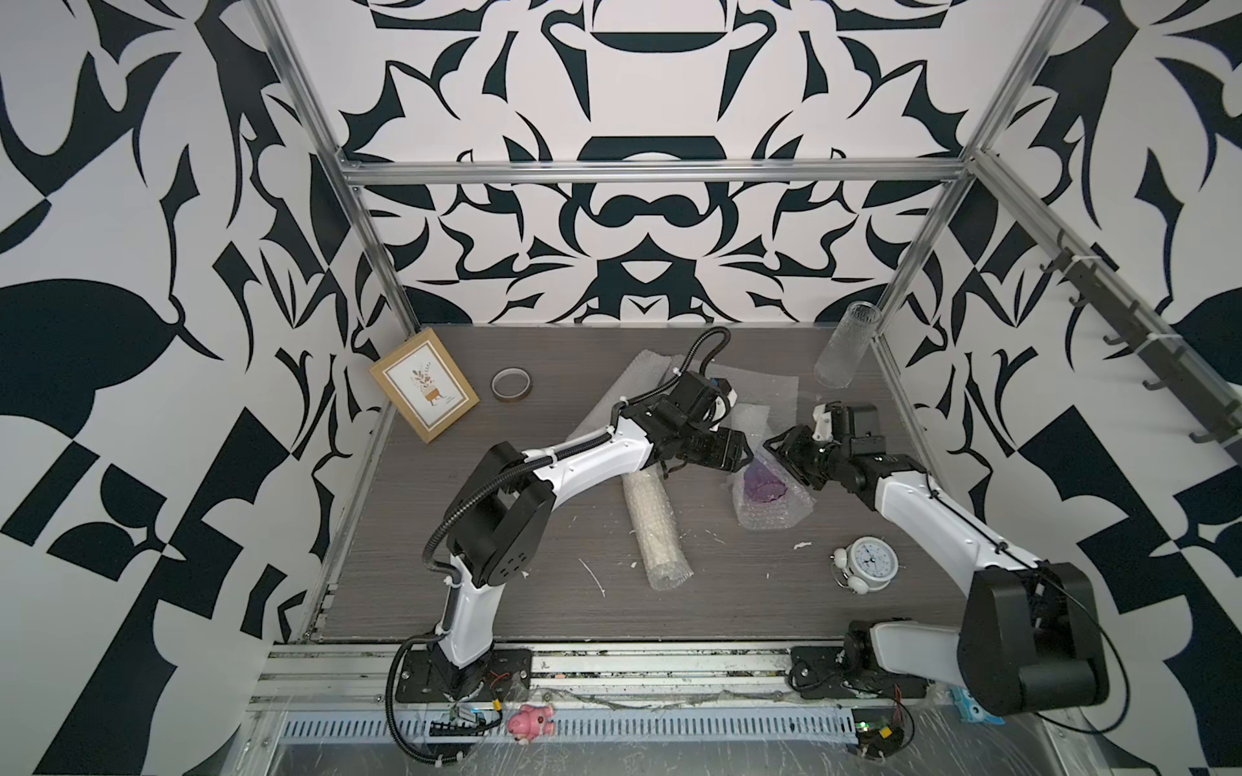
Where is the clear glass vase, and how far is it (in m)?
(838, 360), 1.090 m
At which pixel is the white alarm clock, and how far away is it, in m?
(869, 564), 0.826 m
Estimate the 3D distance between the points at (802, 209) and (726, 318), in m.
0.327
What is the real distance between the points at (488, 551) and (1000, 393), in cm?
90.2
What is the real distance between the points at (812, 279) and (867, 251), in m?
0.129
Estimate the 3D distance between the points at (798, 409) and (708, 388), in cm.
44.1
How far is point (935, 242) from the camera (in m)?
1.049
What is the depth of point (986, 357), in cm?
90.1
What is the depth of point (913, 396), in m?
1.142
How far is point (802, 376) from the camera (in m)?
1.126
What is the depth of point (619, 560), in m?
0.870
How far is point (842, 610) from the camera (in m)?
0.827
